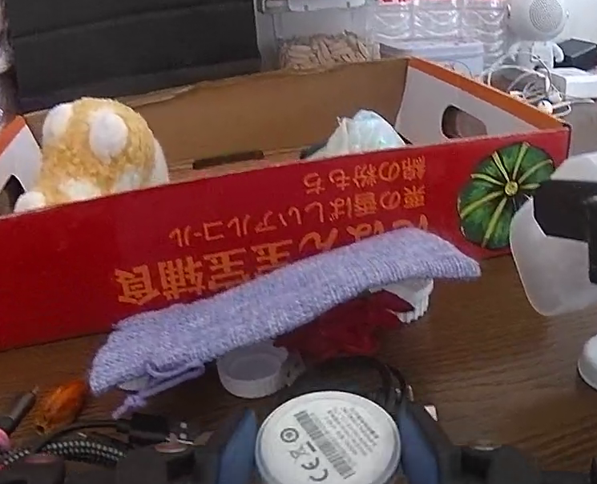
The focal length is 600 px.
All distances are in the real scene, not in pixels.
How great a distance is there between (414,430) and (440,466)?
1.9cm

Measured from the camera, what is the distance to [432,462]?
10.3 centimetres

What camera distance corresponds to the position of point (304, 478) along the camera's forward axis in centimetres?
12.3

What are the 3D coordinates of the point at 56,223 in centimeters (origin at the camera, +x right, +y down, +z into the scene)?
(-10.8, -0.9, 25.1)

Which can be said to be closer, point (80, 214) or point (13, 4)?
point (80, 214)

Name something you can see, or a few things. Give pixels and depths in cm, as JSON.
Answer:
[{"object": "smooth white disc", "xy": [328, 461], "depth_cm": 12.6}]

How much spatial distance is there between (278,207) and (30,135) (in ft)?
0.904

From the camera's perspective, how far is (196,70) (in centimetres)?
59.7

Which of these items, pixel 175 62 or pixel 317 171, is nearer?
pixel 317 171

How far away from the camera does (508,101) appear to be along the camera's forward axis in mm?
346

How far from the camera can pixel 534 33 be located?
0.690m

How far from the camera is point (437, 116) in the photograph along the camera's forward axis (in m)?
0.442

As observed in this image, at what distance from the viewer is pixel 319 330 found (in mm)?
226

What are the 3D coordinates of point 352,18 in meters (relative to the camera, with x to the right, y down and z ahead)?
(0.058, -0.249, 0.629)

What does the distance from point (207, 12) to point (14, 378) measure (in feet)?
1.424

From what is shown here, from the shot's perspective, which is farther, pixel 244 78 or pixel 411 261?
pixel 244 78

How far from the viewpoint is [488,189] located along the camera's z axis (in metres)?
0.294

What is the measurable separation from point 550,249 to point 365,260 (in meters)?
0.066
